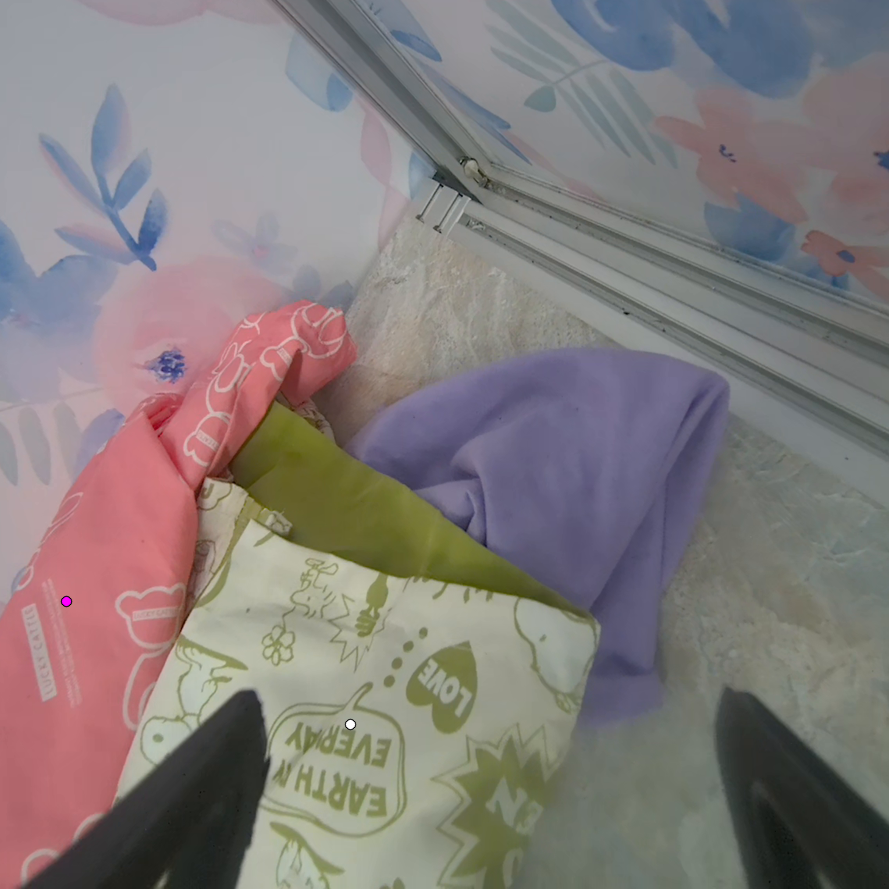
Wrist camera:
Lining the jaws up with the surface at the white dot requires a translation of 5 cm to the left and 8 cm down.
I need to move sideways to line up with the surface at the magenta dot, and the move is 20 cm to the left.
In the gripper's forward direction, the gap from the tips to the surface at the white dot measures 6 cm.
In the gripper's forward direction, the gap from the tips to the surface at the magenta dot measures 12 cm.
